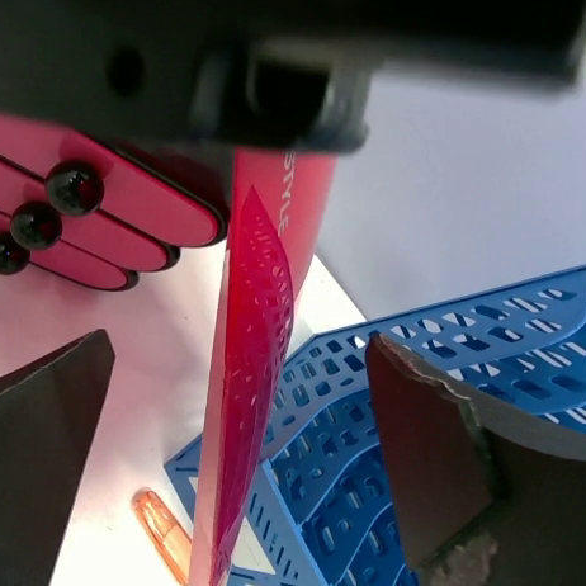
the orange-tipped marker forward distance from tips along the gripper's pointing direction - 1.5 cm
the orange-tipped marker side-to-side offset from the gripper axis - 6.5 cm left
